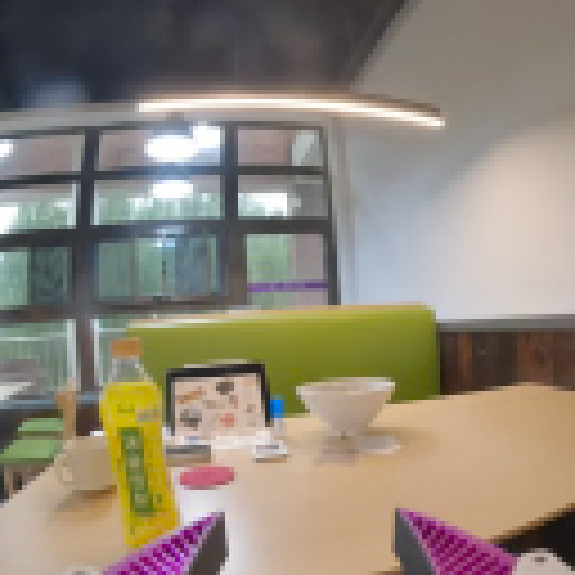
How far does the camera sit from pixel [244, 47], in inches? The camera is 112.9in from pixel [244, 47].
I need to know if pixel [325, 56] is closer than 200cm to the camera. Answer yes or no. no
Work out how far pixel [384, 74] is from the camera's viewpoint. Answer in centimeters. I'd say 253.4cm.
